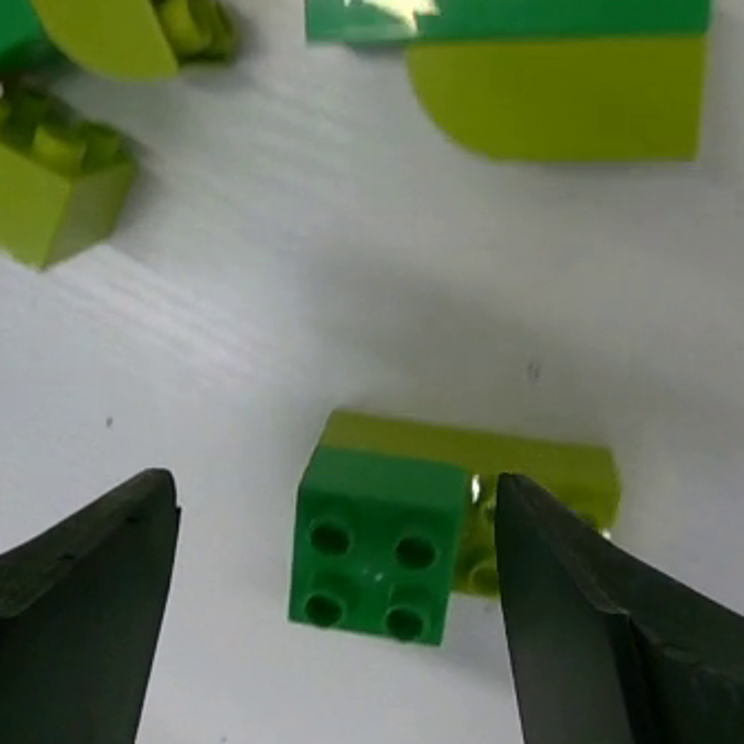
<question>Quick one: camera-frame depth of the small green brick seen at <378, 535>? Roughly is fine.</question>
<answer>approx. 16 cm</answer>
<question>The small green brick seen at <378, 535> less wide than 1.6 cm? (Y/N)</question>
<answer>N</answer>
